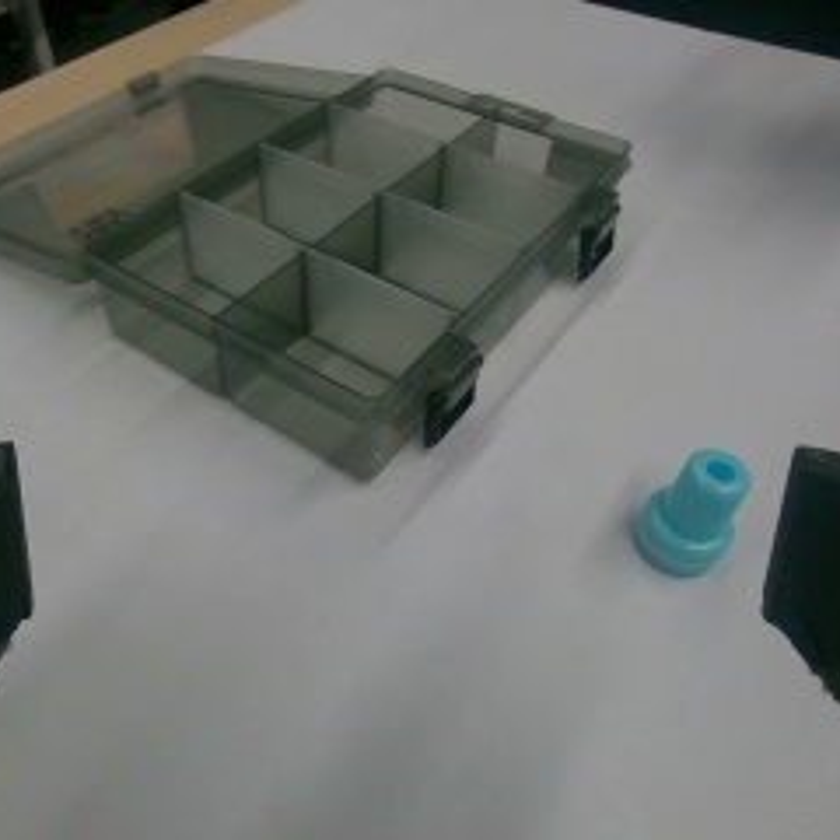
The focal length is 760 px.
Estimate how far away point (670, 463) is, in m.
0.261
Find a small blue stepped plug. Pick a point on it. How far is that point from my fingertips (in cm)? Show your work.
Where the fingertips would meet: at (393, 470), depth ≈ 11.4 cm
Small blue stepped plug: at (694, 516), depth ≈ 21.6 cm
Forward = object depth - fingertip depth = 21.6 - 11.4 = 10.2 cm
Right of the fingertips ≈ 9.5 cm
Down from the fingertips ≈ 2.0 cm
Distance = √(forward² + right² + down²) = √(10.2² + 9.5² + 2.0²) = 14.1 cm
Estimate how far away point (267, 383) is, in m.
0.258
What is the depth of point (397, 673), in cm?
21.2
